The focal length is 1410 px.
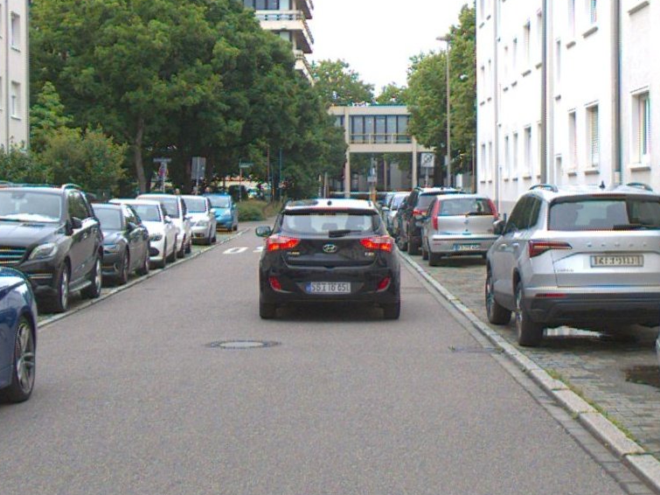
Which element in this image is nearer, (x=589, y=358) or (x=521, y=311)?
(x=589, y=358)

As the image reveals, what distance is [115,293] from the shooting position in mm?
23942

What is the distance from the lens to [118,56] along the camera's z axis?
2885 inches

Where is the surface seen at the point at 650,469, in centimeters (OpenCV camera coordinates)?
(184, 121, 812)

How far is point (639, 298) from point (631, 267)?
1.00 feet

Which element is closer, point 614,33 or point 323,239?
point 323,239

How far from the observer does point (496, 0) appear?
177 ft

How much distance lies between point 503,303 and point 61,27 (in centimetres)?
6419

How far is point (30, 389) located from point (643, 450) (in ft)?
16.0

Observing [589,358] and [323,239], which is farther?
[323,239]

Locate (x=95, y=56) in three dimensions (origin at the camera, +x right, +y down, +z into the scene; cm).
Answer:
(-1212, -944, 7300)

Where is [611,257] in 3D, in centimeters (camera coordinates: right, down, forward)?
(277, 9, 1389)

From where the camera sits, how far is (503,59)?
50975 mm

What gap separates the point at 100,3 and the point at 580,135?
141ft

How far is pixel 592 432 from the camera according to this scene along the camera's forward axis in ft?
30.5

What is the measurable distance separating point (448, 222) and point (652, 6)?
618cm

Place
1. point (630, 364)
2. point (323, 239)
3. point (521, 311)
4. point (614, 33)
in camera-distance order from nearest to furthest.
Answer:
1. point (630, 364)
2. point (521, 311)
3. point (323, 239)
4. point (614, 33)

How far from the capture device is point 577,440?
894cm

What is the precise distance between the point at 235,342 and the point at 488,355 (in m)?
2.79

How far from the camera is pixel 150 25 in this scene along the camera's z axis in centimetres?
7367

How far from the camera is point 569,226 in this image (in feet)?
45.8

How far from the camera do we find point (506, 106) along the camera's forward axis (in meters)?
50.4

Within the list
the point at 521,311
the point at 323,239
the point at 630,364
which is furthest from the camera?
the point at 323,239
